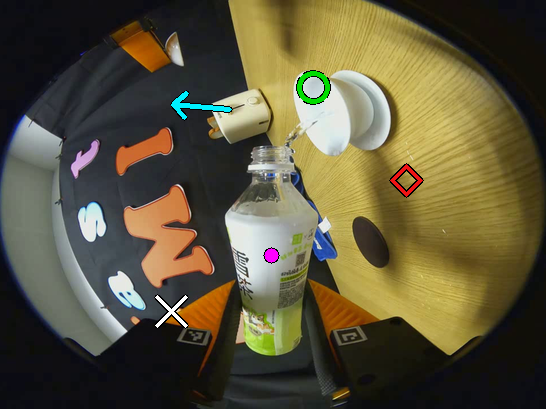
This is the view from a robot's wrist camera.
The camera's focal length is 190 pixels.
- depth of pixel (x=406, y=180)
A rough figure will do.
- The estimated depth of pixel (x=406, y=180) from the camera is 123 millimetres.
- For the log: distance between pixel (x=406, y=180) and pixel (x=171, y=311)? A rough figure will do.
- Straight-line distance, pixel (x=406, y=180) to pixel (x=171, y=311): 813 millimetres.
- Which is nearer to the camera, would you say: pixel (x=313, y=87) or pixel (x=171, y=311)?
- Comparing pixel (x=313, y=87) and pixel (x=171, y=311), the smaller distance from the camera belongs to pixel (x=313, y=87).
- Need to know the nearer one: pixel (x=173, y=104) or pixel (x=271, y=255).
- Between pixel (x=173, y=104) and pixel (x=271, y=255), the lens is nearest to pixel (x=271, y=255).
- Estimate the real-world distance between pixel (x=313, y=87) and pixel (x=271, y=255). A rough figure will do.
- Measured in 3D, the distance from pixel (x=313, y=87) to pixel (x=271, y=255) is 131 millimetres.
